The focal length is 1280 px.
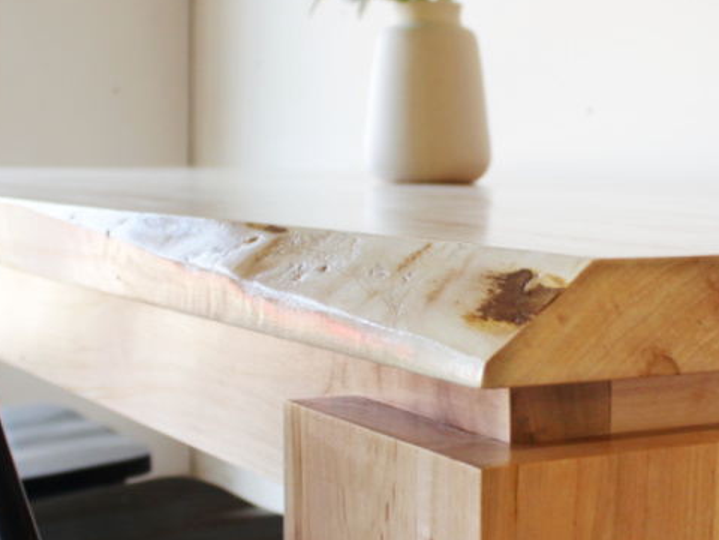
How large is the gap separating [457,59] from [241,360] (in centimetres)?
84

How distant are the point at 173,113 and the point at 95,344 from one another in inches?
87.0

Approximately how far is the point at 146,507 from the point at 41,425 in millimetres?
502

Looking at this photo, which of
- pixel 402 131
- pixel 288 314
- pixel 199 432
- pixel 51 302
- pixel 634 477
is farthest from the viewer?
pixel 402 131

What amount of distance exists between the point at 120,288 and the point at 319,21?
1949 mm

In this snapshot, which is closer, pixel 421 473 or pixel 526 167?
pixel 421 473

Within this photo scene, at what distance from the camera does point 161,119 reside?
9.82 ft

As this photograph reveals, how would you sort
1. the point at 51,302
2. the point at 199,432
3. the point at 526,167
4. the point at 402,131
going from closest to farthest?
the point at 199,432
the point at 51,302
the point at 402,131
the point at 526,167

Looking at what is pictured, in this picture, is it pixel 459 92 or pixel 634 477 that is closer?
pixel 634 477

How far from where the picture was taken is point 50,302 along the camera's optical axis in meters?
0.94

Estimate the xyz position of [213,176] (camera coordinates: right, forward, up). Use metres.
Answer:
(-0.15, 1.38, 0.10)

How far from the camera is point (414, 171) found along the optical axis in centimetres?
137

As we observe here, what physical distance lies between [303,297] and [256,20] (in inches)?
93.4

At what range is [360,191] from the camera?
40.6 inches

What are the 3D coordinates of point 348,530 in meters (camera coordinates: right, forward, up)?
(0.00, 0.41, -0.08)

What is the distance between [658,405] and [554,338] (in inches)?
3.0

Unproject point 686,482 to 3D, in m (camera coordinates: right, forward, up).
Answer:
(0.10, 0.37, -0.06)

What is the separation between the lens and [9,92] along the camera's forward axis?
9.37ft

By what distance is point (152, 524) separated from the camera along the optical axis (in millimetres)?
1217

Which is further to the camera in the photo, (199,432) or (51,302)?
(51,302)

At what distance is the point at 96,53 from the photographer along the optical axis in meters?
2.92

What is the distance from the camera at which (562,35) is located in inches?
71.5

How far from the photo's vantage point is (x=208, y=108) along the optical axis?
2960 mm
